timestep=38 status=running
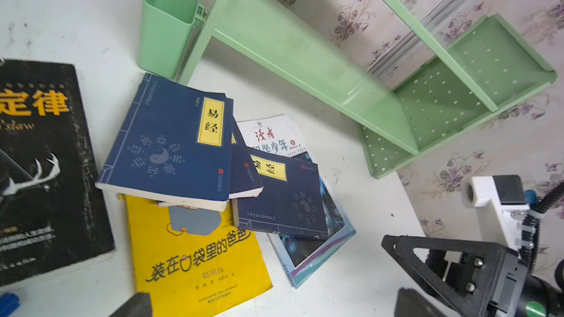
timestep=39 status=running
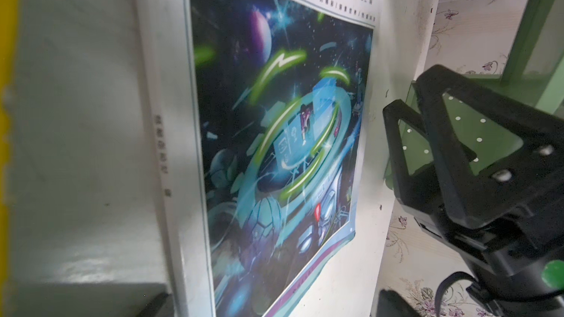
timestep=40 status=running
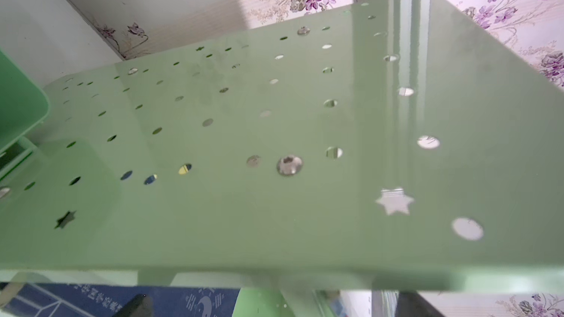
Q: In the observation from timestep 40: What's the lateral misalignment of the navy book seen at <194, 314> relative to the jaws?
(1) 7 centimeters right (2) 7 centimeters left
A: 2
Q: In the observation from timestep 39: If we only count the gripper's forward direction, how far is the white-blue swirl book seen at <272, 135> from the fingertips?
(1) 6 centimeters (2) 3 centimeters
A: 1
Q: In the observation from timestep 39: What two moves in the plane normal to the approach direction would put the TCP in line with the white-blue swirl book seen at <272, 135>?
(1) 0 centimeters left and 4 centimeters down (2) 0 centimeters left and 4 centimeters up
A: 2
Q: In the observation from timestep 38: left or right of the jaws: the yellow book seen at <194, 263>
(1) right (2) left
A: 2
